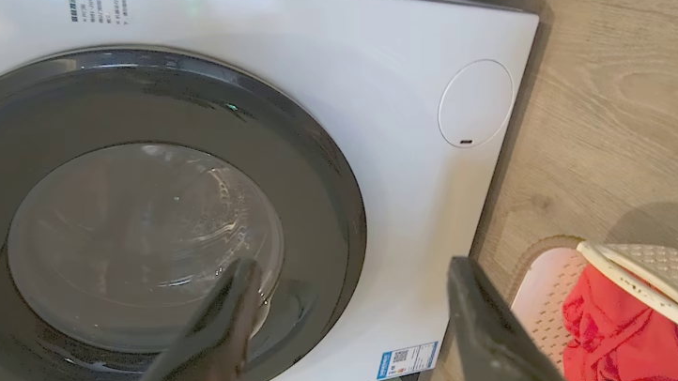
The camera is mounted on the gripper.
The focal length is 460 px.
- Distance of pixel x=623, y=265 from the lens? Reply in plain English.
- The z-distance from the camera to pixel x=623, y=265 is 348 mm.
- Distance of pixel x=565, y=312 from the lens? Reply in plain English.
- The z-distance from the camera to pixel x=565, y=312 is 470 mm.
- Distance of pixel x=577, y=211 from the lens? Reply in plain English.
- The z-distance from the camera to pixel x=577, y=211 is 557 mm.
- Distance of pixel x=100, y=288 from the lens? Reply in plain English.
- The z-distance from the camera to pixel x=100, y=288 is 562 mm.
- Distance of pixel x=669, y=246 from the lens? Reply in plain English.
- The z-distance from the camera to pixel x=669, y=246 is 451 mm.
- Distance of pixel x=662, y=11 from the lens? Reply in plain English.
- The z-distance from the camera to pixel x=662, y=11 is 452 mm.
